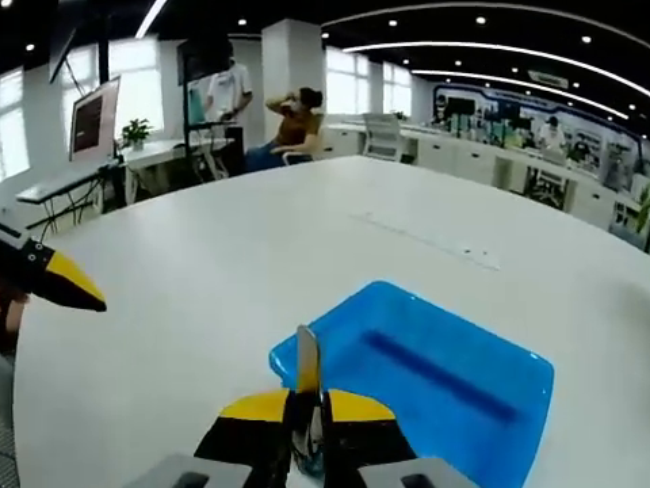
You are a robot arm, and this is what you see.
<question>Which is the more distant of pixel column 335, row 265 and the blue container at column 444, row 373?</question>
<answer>Pixel column 335, row 265</answer>
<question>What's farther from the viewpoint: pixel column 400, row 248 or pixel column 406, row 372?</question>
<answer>Pixel column 400, row 248</answer>
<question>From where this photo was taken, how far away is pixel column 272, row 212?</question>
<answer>Approx. 20.7 in</answer>
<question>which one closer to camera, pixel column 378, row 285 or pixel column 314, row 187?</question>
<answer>Pixel column 378, row 285</answer>
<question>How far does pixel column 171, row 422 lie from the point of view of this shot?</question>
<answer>Approx. 6.0 in</answer>
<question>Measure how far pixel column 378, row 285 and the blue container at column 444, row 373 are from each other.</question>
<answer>Approx. 3.6 in</answer>
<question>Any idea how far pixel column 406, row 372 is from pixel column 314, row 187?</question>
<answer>Approx. 21.2 in</answer>
